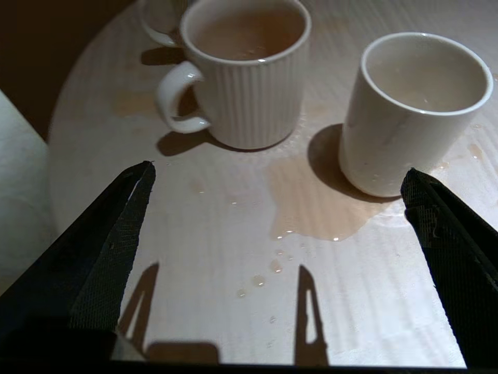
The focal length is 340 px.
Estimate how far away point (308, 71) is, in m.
0.360
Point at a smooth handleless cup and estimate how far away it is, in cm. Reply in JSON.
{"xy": [413, 109], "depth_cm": 19.5}
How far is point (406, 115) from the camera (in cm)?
19.8
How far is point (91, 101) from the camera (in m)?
0.344
